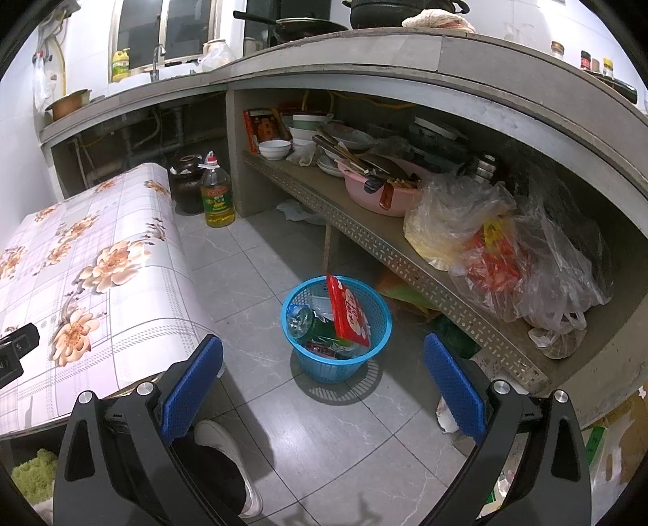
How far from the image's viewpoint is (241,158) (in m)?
1.024

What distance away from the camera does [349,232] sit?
612mm

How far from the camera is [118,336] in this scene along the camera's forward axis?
0.593 feet

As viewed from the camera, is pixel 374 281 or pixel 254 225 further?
pixel 254 225

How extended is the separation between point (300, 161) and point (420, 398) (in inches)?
33.47

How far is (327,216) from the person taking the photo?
66.5 cm

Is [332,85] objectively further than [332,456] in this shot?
No

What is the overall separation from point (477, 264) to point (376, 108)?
790 millimetres

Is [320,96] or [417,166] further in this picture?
[320,96]

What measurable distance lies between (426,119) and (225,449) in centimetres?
108.4

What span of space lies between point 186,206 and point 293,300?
39.91 inches

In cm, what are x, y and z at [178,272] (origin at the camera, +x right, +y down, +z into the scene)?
(-19.2, 0.6, 29.7)

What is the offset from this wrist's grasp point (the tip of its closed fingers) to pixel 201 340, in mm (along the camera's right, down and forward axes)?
(-124, 37, 96)

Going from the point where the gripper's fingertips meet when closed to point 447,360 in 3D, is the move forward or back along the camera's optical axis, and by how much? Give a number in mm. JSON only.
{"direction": "back", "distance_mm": 44}

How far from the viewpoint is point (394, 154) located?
0.708m

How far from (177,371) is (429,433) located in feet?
2.279

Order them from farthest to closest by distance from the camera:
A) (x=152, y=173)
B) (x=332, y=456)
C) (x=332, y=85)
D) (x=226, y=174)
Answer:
(x=226, y=174) → (x=152, y=173) → (x=332, y=456) → (x=332, y=85)

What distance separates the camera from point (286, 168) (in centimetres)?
81.5

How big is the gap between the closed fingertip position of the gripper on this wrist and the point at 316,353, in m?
0.439

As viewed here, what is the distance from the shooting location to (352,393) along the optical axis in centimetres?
61.7

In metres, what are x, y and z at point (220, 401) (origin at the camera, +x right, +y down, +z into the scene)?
(-0.277, 0.363, 0.569)

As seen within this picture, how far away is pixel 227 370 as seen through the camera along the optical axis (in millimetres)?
643

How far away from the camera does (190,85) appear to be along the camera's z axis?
81.9cm

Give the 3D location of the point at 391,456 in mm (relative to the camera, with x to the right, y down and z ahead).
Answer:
(176, 476, 478)

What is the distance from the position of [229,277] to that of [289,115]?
2.591 ft

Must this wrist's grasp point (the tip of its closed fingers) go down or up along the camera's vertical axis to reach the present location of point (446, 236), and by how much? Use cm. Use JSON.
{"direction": "up", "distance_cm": 9.5}

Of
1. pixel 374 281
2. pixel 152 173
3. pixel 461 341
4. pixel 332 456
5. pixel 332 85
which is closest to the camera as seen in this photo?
pixel 332 85
